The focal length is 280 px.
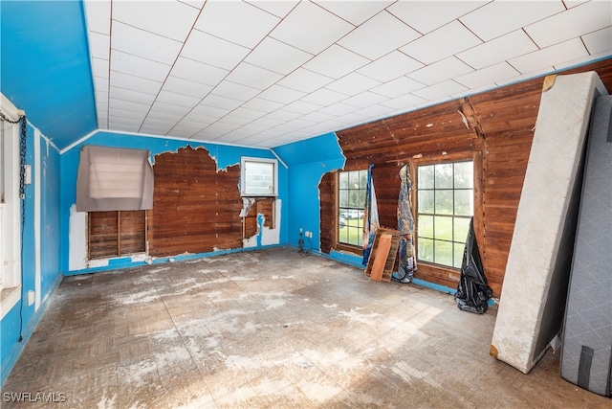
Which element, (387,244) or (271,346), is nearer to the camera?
(271,346)

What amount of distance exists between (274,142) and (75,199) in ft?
12.7

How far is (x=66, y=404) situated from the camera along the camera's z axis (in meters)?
1.86

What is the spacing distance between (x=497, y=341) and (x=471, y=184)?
7.17 feet

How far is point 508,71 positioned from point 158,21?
3.05 metres

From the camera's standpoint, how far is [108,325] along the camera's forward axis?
9.77ft

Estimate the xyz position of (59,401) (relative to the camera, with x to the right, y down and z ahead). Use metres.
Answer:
(-1.68, 1.35, 1.89)

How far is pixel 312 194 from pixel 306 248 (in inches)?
52.8

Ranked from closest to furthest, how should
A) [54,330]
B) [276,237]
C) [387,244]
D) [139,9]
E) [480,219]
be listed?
[139,9]
[54,330]
[480,219]
[387,244]
[276,237]

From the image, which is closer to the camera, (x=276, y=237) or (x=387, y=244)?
(x=387, y=244)

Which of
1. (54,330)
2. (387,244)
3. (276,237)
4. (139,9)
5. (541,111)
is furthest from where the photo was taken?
(276,237)

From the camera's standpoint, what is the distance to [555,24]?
76.0 inches

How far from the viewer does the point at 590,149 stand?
2129 mm

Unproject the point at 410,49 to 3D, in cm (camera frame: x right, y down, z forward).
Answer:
(87, -128, 229)

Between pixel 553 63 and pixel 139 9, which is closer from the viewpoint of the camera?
pixel 139 9

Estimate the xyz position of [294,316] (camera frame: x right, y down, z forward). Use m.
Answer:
(-0.14, 1.30, 3.22)

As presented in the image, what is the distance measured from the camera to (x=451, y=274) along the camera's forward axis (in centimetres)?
396

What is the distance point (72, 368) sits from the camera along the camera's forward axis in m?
2.25

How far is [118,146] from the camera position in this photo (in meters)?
5.22

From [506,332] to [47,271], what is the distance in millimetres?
5345

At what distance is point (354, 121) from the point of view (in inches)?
175

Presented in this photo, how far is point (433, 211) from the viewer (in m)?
4.29

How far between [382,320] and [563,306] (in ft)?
5.46
